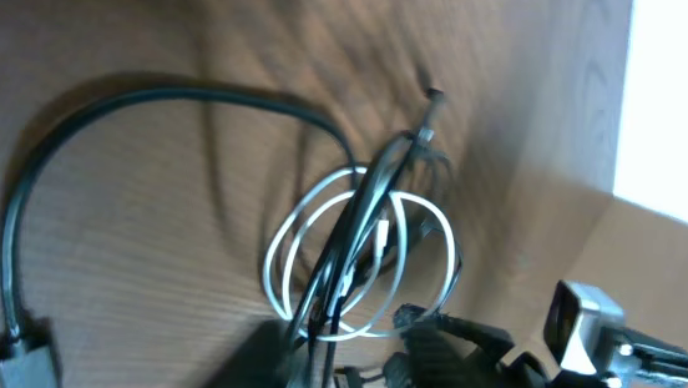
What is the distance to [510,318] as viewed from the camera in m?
0.711

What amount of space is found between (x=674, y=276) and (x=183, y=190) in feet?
3.675

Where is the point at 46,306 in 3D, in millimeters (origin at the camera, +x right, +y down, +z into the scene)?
(-97, 37, 132)

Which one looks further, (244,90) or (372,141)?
(372,141)

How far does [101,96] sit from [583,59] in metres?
0.458

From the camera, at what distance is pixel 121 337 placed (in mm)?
157

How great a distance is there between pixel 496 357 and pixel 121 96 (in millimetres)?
265

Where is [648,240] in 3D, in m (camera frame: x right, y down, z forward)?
(0.724, 0.110, 0.946)

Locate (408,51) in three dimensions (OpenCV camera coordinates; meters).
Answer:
(0.033, -0.073, 0.209)

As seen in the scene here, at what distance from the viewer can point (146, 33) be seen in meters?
0.120

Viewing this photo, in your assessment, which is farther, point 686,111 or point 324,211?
point 686,111

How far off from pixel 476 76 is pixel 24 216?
252mm

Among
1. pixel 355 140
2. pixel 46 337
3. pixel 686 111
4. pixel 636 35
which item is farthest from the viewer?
pixel 686 111

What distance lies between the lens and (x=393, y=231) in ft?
0.883

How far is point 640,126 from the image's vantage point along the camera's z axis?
73.7 cm

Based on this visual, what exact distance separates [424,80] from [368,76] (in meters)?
0.049

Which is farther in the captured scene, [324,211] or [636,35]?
[636,35]

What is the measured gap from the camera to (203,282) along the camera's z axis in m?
0.175

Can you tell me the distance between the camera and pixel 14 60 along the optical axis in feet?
0.331

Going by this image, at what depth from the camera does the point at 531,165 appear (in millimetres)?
440

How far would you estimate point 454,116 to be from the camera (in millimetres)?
272

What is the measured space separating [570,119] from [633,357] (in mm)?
341

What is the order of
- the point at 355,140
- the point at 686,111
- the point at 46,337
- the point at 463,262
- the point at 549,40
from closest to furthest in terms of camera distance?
1. the point at 46,337
2. the point at 355,140
3. the point at 549,40
4. the point at 463,262
5. the point at 686,111
